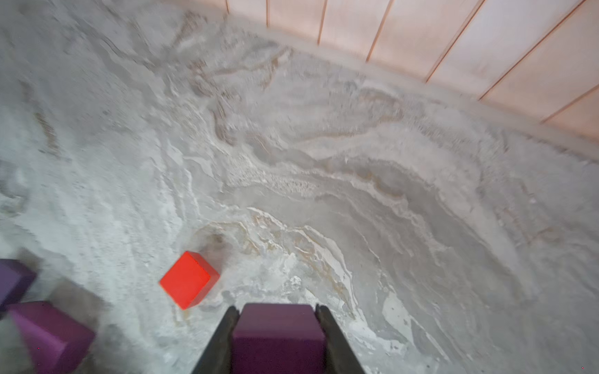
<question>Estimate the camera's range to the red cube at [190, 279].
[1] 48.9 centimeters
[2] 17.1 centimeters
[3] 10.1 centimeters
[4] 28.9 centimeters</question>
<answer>2</answer>
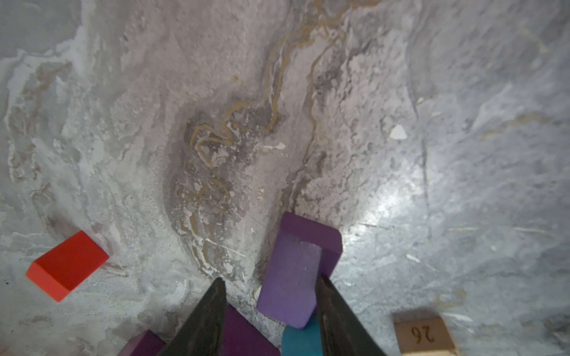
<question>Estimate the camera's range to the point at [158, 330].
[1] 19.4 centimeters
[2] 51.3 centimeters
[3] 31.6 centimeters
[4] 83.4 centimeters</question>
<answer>1</answer>
